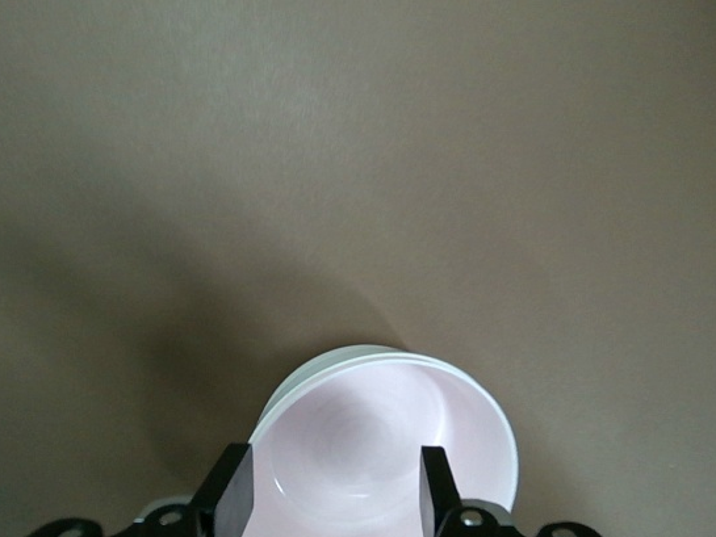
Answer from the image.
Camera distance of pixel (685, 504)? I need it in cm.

approximately 31.0 cm

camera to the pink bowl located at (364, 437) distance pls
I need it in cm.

approximately 24.1 cm

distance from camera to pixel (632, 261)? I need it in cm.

approximately 26.7 cm

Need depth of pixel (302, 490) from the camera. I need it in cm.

approximately 23.6 cm

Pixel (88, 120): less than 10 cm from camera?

no

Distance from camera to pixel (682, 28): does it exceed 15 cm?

yes

